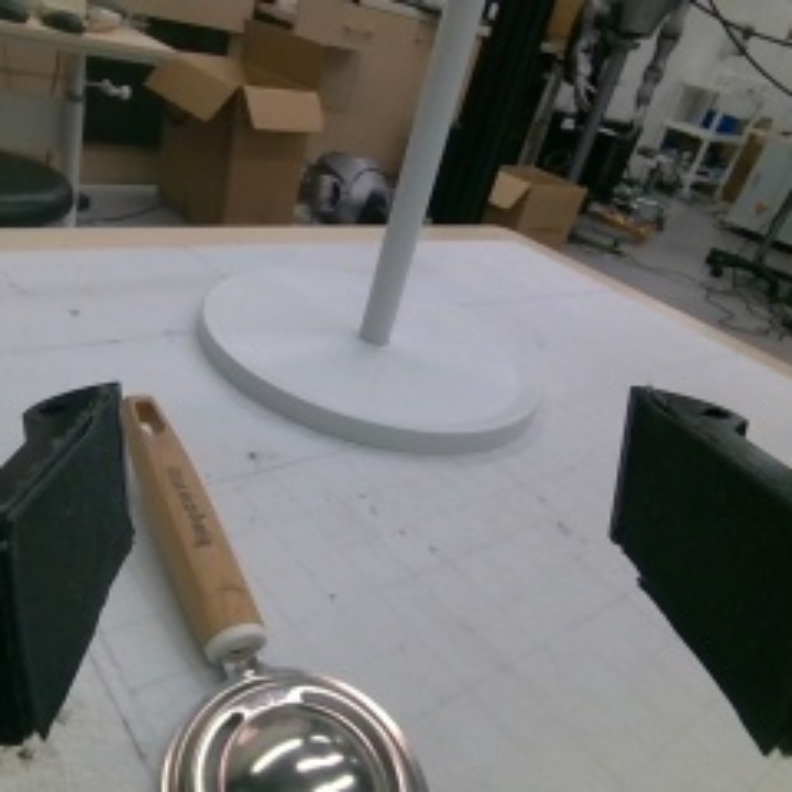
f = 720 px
The handle at <202, 569> lies at roughly 0.239 meters from the camera.
The width of the handle at <202, 569> is 0.024 meters.
